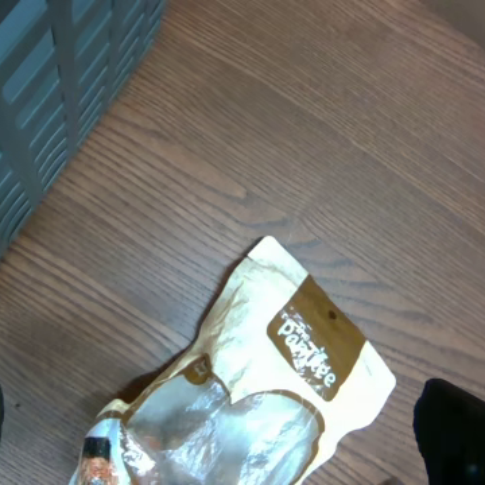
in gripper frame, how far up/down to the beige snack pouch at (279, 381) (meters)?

0.141m down

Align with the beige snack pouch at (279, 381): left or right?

right

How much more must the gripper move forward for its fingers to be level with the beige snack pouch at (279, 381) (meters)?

around 0.152m

